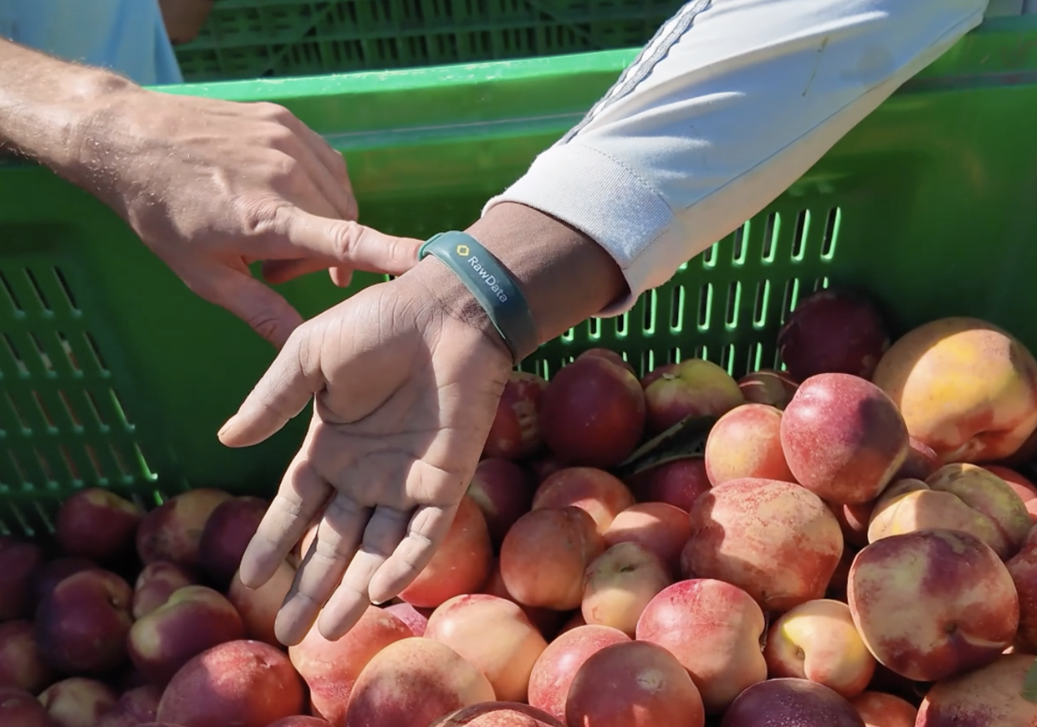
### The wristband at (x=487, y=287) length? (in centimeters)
Probably 6.3 cm.

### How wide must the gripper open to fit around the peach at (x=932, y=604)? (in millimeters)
Around 74 mm across.

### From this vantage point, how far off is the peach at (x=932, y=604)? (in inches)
The depth is 22.7 in.

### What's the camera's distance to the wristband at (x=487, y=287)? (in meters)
Approximately 0.577 m.

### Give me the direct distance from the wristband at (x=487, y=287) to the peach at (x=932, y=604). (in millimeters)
About 229 mm, straight-line.

